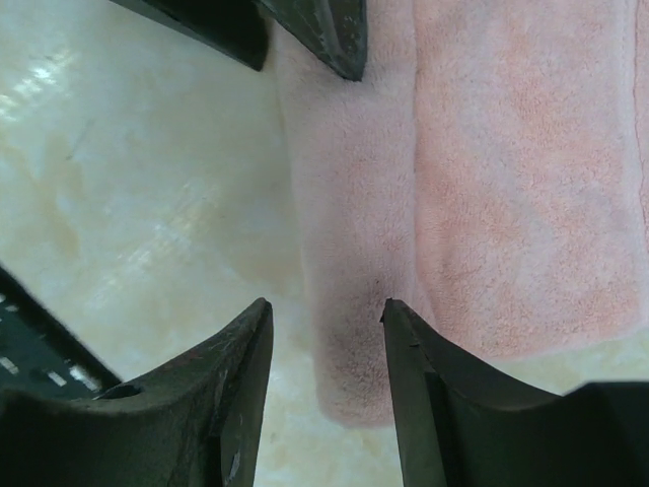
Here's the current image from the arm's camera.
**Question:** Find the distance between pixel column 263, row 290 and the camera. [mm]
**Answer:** Estimated at 204 mm.

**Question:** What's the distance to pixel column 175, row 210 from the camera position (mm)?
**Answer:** 193 mm, roughly.

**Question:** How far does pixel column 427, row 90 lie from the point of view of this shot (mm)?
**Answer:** 182 mm or so.

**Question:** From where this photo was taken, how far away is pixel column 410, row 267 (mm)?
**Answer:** Pixel column 410, row 267 sits about 186 mm away.

